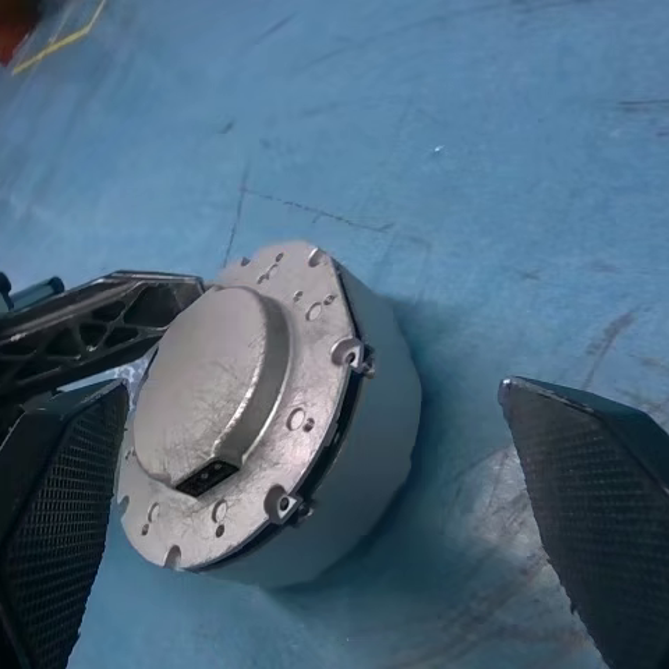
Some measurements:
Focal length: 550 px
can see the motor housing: Y
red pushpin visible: N
